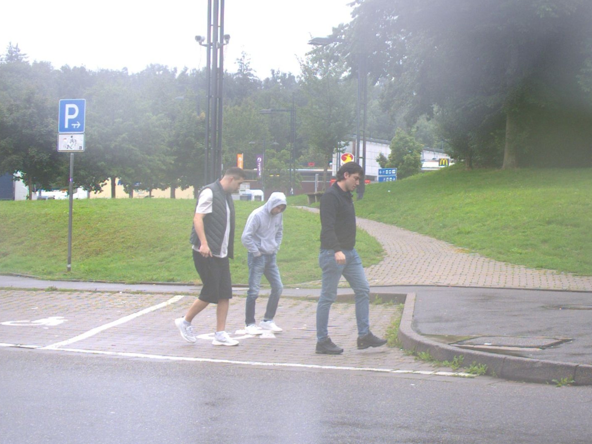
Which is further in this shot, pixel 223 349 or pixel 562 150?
pixel 562 150

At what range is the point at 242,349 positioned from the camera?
14.6 metres

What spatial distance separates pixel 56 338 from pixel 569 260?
1057cm

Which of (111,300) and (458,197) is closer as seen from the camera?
(111,300)

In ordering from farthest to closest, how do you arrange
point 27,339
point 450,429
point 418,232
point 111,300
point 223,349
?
point 418,232 > point 111,300 > point 27,339 > point 223,349 > point 450,429

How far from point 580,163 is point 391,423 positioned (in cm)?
4076

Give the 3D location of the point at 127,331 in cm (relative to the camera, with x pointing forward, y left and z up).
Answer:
(1642, 194, -125)

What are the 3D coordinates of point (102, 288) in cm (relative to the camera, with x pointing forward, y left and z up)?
(2236, 303, -103)

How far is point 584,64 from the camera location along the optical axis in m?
48.4

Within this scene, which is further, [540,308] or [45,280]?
[45,280]

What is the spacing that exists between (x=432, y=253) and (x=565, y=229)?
12.0 feet

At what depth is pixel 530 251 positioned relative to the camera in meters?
25.7

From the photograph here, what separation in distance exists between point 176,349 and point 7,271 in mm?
11811

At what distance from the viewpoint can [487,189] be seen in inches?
1607

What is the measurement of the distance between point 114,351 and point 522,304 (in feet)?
18.2

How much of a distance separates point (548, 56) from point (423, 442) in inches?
1568

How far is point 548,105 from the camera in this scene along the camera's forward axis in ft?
153

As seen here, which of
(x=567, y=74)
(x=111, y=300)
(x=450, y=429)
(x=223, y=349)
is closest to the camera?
(x=450, y=429)

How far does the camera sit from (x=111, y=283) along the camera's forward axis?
77.6 ft

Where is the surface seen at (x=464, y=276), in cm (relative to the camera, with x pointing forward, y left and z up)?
(2202, -262, -84)

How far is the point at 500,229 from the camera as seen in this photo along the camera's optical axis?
29744 mm

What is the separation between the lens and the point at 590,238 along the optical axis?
27322mm

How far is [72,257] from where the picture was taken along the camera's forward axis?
28.2 metres
